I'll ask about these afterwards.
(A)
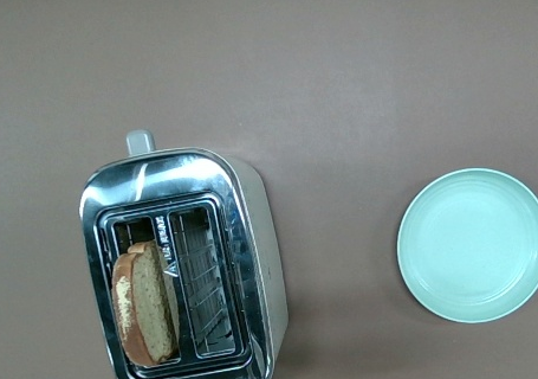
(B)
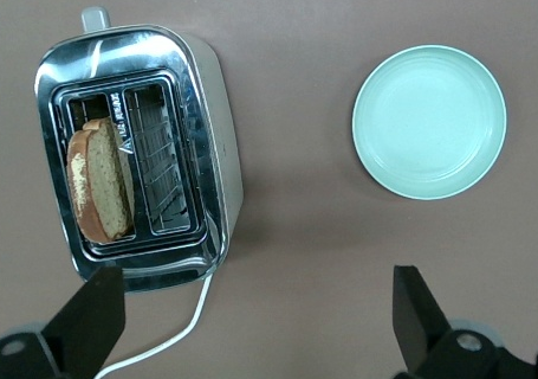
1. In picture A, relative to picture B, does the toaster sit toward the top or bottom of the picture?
bottom
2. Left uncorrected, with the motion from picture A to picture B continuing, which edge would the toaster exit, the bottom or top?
top
